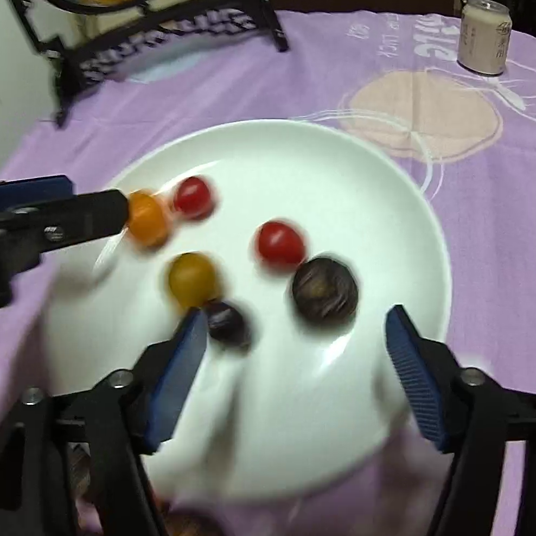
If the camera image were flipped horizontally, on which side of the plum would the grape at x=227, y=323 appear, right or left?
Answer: right
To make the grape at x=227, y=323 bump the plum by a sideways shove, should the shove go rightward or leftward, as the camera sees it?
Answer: rightward
